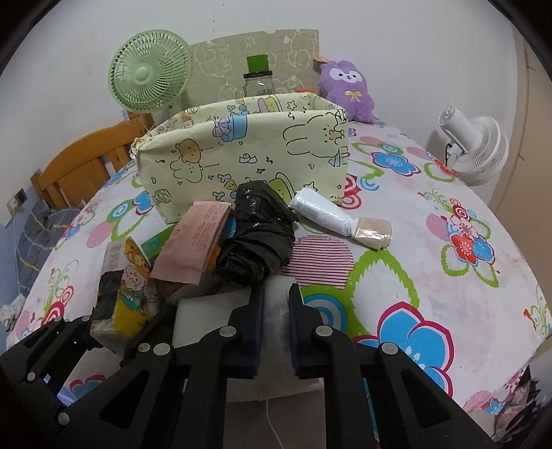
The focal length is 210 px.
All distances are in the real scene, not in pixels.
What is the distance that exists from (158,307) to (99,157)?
2.826 feet

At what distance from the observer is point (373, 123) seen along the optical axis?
448 mm

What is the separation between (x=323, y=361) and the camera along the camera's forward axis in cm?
6.6

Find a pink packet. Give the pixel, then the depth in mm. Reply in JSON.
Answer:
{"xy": [197, 238], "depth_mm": 151}

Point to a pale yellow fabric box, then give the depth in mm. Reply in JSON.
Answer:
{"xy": [242, 155], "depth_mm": 165}

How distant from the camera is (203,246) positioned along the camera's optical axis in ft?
0.476

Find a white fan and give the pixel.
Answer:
(473,149)

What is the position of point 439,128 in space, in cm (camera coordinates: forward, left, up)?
(56.1, -64.2, 42.0)

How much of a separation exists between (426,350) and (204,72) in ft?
2.445

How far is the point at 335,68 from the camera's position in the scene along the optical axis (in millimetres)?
427

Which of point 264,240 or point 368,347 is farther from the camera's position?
point 264,240

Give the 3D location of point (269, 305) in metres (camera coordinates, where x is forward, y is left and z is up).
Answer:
(0.112, 0.002, -0.037)

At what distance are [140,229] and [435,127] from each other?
3.113 feet

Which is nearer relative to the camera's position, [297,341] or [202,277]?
[297,341]

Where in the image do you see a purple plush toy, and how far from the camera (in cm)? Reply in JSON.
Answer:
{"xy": [345, 90], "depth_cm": 42.0}

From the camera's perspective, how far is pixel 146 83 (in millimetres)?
305

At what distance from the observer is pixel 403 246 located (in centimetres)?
16.1

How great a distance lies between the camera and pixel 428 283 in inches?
5.17

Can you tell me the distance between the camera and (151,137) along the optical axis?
0.472 feet

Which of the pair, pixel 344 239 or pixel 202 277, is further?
pixel 344 239

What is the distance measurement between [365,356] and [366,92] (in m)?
0.599
